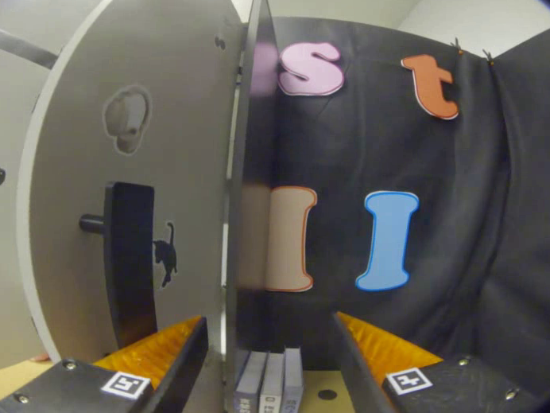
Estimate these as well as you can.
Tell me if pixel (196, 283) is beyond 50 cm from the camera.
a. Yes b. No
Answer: b.
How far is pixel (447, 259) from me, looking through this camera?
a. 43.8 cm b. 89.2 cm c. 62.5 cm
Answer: c.
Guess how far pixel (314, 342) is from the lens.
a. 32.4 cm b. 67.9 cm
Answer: b.
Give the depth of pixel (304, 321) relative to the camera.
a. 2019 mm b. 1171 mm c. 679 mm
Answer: c.
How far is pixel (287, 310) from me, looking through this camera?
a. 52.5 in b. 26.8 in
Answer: b.
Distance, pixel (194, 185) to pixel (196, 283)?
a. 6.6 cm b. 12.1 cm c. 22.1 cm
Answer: b.
